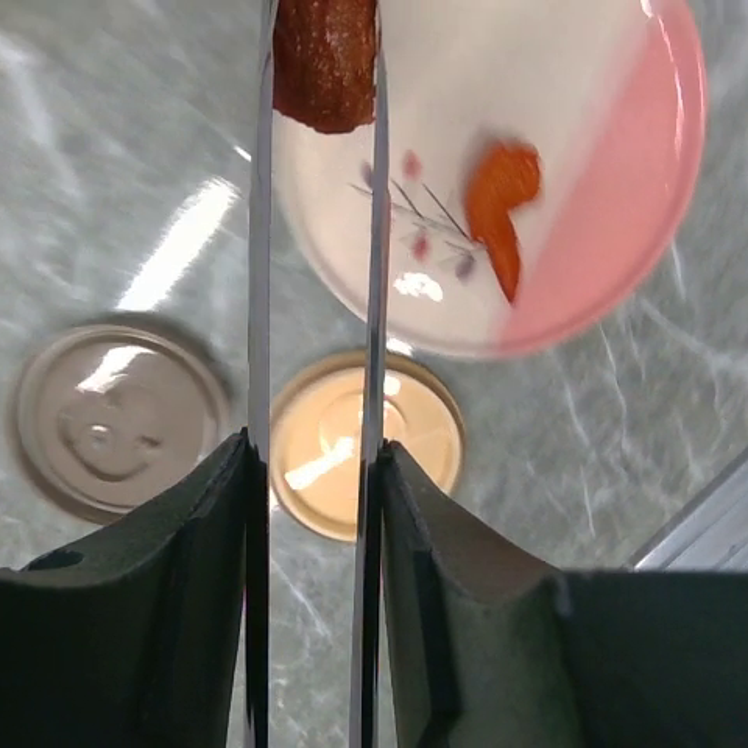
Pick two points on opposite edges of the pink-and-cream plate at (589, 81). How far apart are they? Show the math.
Actual size ≈ 15.3 cm
Edge pixels: (391, 179), (695, 179)
Apparent size = 695 - 391 = 304 px
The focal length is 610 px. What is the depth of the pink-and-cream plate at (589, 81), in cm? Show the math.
Distance = focal length * actual size / apparent size = 610 * 15.3 / 304 = 30.7 cm
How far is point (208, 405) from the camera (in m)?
0.331
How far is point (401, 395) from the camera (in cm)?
32.9
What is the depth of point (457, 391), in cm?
34.4
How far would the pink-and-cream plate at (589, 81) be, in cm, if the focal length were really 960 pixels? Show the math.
Distance = focal length * actual size / apparent size = 960 * 15.3 / 304 = 48.3 cm
